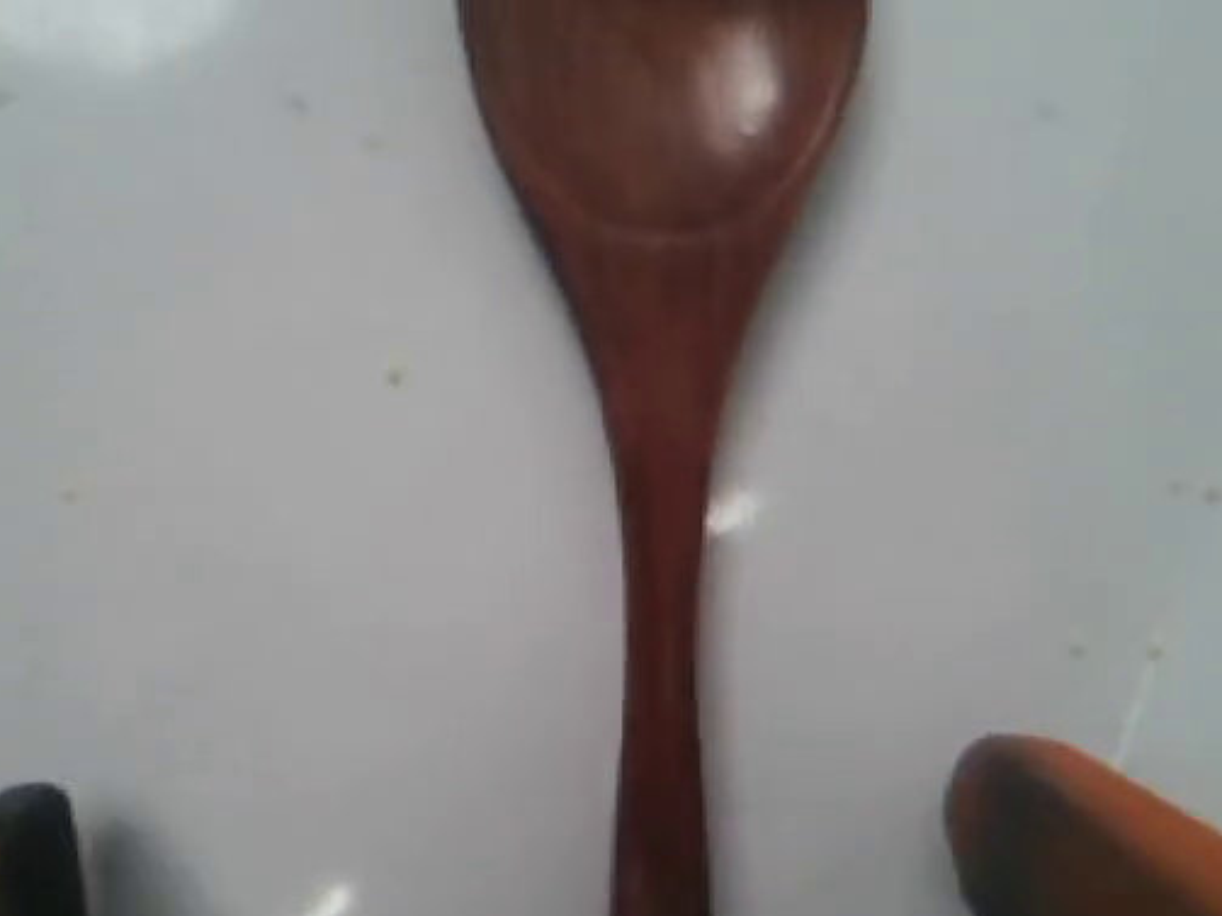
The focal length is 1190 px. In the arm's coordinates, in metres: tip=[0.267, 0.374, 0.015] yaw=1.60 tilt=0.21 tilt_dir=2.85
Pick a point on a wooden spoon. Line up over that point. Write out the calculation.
Wooden spoon: at (659, 606)
Where the gripper would land: (520, 795)
Offset right in the picture ≈ 0.014 m
Offset up in the picture ≈ 0.026 m
Picture right, in the arm's axes = (cos(yaw), sin(yaw)) = (cos(1.60), sin(1.60)) = (-0.029, 1.000)
Picture up, in the arm's axes = (-sin(yaw), cos(yaw)) = (-1.000, -0.029)
Move = offset right * picture right + offset up * picture up = 0.014 * (-0.029, 1.000) + 0.026 * (-1.000, -0.029) = (-0.026, 0.013) m
Goal = tip + move = (0.267, 0.374) + (-0.026, 0.013) = (0.241, 0.387) m
Length of the move = sqrt((-0.026)^2 + 0.013^2) = 0.029 m
Lined up already (within 0.02 m)? 0.029 >= 0.02, so no
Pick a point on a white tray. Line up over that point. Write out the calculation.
White tray: at (185, 487)
Where the gripper would land: (520, 795)
Offset right in the picture ≈ -0.038 m
Offset up in the picture ≈ 0.036 m
Picture right, in the arm's axes = (cos(yaw), sin(yaw)) = (cos(1.60), sin(1.60)) = (-0.029, 1.000)
Picture up, in the arm's axes = (-sin(yaw), cos(yaw)) = (-1.000, -0.029)
Move = offset right * picture right + offset up * picture up = -0.038 * (-0.029, 1.000) + 0.036 * (-1.000, -0.029) = (-0.035, -0.039) m
Goal = tip + move = (0.267, 0.374) + (-0.035, -0.039) = (0.232, 0.335) m
Length of the move = sqrt((-0.035)^2 + (-0.039)^2) = 0.052 m
Lined up already (within 0.02 m)? 0.052 >= 0.02, so no
